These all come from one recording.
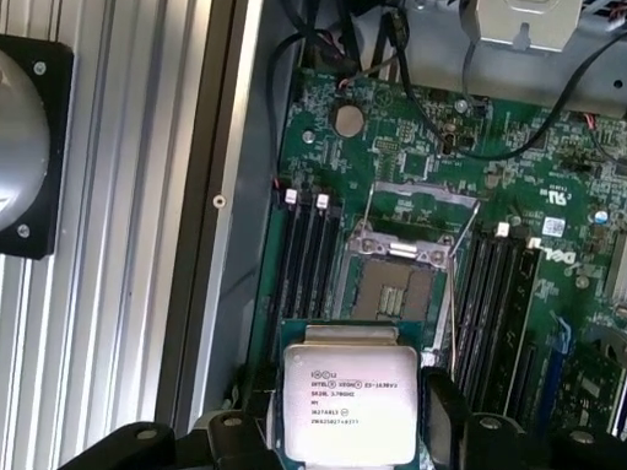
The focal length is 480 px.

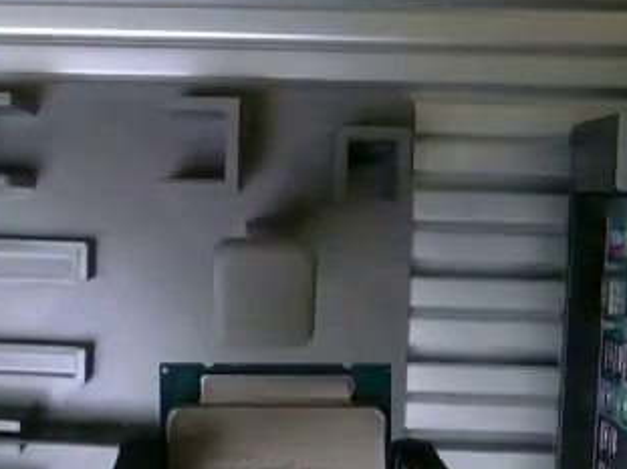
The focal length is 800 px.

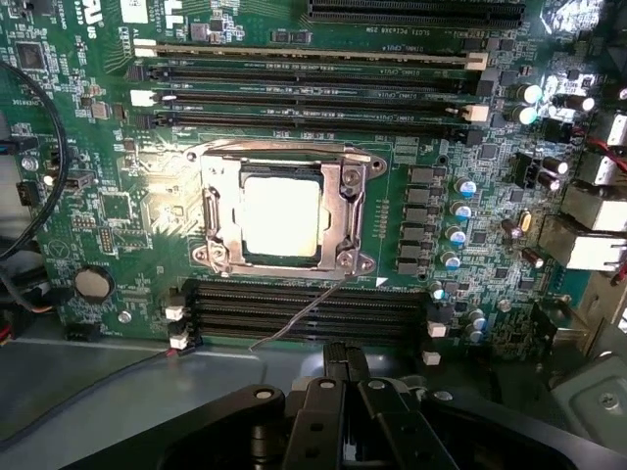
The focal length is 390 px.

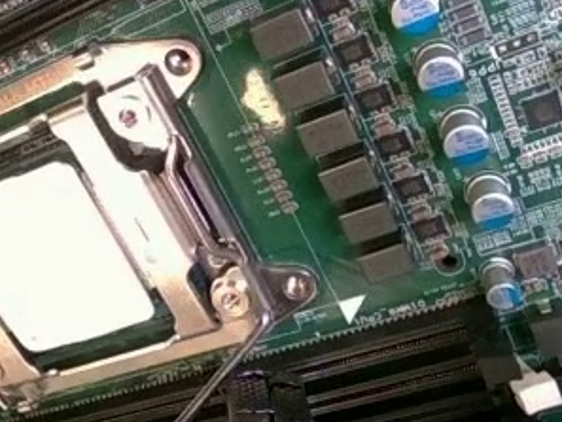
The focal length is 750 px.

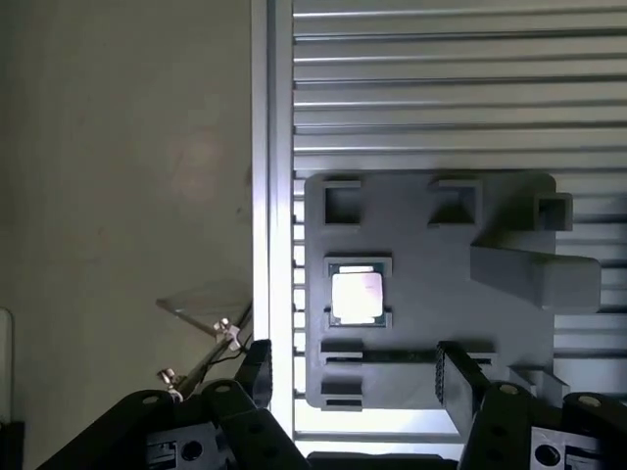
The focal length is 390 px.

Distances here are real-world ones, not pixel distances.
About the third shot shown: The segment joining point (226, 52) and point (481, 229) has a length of 15.1 cm.
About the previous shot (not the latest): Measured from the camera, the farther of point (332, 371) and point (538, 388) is point (332, 371).
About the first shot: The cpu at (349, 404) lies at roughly 13.8 cm from the camera.
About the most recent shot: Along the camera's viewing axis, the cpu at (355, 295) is 32.0 cm out.
